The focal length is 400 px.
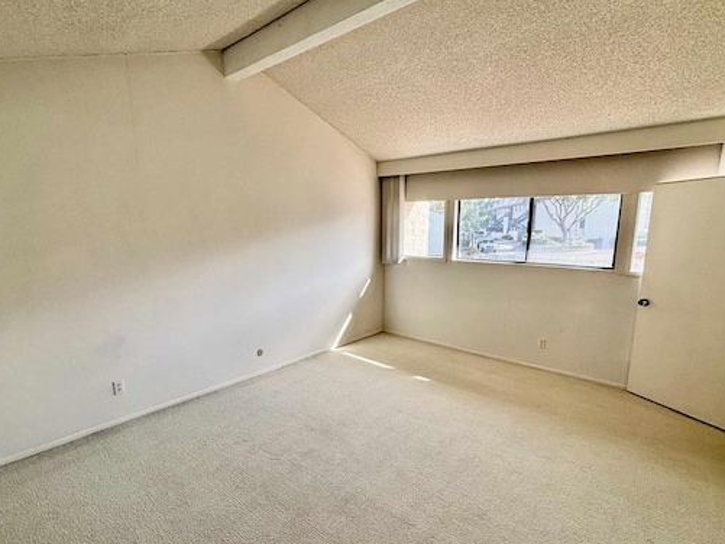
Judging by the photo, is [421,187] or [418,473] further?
[421,187]

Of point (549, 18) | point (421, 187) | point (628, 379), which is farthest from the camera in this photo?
point (421, 187)

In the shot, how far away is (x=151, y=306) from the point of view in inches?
122

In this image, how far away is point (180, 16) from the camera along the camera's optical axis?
8.23 feet

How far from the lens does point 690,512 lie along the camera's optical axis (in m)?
2.05

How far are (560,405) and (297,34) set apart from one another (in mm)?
3452

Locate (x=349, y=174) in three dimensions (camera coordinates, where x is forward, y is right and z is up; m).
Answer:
(4.73, -0.16, 1.12)

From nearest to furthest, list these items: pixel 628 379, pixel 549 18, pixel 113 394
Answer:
pixel 549 18 < pixel 113 394 < pixel 628 379

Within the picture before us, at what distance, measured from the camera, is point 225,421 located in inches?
118

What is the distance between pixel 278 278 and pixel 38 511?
2510mm

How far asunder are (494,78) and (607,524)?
286 cm

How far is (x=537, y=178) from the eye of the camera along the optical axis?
13.3ft

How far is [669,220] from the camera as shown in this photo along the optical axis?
10.5ft

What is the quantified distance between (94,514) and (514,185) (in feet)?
14.1

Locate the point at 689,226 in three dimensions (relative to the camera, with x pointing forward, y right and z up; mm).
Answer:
(3082, 2451, 328)

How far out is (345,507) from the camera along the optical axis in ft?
6.83

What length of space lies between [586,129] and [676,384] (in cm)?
219

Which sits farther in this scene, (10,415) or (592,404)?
(592,404)

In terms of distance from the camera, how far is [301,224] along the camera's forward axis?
4.20 meters

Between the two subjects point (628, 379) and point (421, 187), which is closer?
point (628, 379)

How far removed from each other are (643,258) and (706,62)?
1.63 meters

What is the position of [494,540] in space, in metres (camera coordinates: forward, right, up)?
(1.86, 0.64, -1.31)

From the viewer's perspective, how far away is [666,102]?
2.89 meters
